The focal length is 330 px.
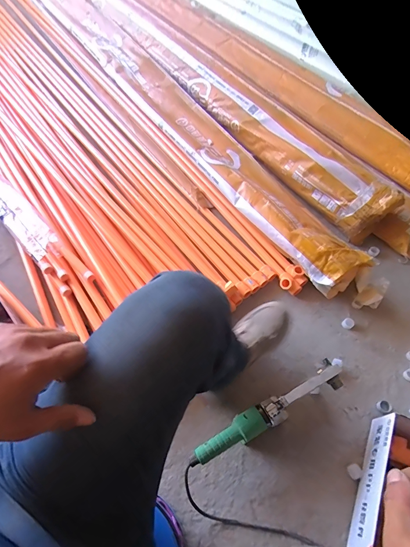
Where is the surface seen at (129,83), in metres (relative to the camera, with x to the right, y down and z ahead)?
(-0.340, -0.845, 1.490)

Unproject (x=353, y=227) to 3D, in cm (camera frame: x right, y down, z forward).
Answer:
(45.9, -13.9, 102.3)

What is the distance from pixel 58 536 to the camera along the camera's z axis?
319 mm

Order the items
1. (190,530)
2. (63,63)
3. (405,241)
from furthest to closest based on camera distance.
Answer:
(63,63) > (405,241) > (190,530)

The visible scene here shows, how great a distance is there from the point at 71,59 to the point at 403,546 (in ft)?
6.649

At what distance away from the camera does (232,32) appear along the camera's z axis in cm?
163.2

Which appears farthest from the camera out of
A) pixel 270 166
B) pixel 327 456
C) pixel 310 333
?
pixel 270 166

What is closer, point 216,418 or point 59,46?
point 216,418

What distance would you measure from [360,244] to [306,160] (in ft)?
1.092

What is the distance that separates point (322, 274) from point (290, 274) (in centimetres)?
11.0

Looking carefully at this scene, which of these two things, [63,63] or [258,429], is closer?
[258,429]

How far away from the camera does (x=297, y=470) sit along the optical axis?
2.308 ft

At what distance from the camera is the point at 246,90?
1.344 metres

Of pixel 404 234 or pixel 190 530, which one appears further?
pixel 404 234

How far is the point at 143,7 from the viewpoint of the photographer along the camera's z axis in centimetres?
172.5

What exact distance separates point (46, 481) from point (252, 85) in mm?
1467

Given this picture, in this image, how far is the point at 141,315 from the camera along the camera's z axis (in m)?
0.314

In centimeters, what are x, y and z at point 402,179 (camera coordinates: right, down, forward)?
(65.4, -30.8, 111.0)

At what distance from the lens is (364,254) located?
901 millimetres

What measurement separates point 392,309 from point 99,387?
89.9 cm

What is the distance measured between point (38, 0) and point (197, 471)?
2665mm

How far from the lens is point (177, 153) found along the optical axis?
1.221 m
